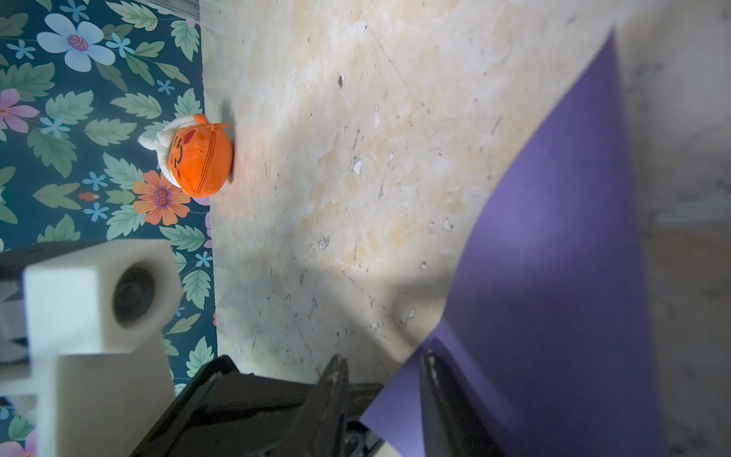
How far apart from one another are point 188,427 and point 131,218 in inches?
23.54

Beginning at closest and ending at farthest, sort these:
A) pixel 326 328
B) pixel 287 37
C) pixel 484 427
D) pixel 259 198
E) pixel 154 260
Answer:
pixel 484 427
pixel 154 260
pixel 326 328
pixel 287 37
pixel 259 198

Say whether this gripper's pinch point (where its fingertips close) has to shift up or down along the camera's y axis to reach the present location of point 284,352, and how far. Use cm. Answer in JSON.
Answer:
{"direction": "down", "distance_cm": 4.2}

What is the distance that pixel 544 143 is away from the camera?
62 mm

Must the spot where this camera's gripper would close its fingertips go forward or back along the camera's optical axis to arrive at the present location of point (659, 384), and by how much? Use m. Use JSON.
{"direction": "back", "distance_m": 0.044}

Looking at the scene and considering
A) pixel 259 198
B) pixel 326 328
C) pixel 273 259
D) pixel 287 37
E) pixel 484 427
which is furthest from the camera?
pixel 259 198

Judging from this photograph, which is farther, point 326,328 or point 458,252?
point 326,328

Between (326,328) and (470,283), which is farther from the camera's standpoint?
(326,328)

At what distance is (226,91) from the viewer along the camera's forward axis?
29.8cm

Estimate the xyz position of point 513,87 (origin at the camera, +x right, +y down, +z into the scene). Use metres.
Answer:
(0.036, -0.034, 0.068)

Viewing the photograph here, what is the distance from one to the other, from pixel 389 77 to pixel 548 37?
56 millimetres

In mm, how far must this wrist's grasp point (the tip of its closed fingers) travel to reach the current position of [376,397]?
12

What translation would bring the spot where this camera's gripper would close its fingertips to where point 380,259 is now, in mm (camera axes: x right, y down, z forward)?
(1, -36, 15)

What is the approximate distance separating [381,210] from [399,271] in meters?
0.025

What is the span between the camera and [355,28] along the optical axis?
0.117 meters

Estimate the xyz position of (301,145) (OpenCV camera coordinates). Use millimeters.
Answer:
(-47, -45, 161)

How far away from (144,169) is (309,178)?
574 mm

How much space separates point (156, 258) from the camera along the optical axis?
0.294 ft

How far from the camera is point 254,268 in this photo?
24.6 cm

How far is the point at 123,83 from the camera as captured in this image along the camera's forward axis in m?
0.507

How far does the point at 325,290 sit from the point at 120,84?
0.663 meters

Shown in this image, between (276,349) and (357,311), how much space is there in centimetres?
12.7

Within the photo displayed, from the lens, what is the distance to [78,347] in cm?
7.3

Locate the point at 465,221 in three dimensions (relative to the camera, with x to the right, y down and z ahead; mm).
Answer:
(28, 0, 80)

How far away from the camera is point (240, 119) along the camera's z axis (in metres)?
0.263

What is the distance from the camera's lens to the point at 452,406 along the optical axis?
0.068 metres
